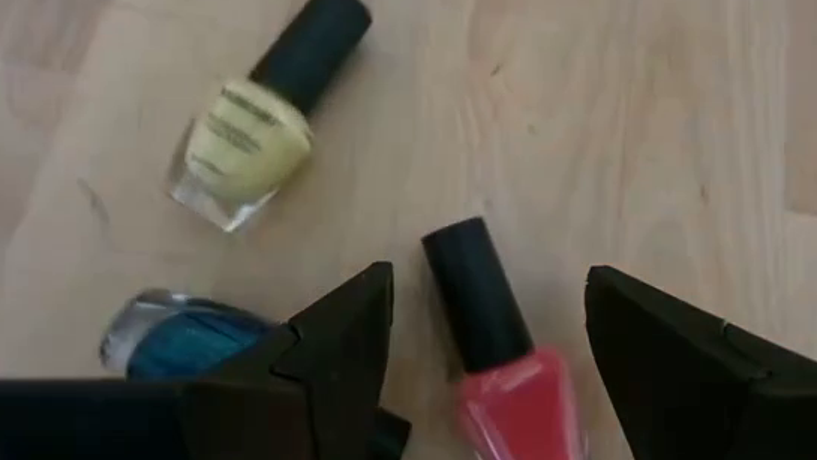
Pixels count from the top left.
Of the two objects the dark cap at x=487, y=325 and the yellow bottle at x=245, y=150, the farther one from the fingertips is the yellow bottle.
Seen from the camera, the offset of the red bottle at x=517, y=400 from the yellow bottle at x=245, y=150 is 6 centimetres to the right, 5 centimetres down and 0 centimetres back.
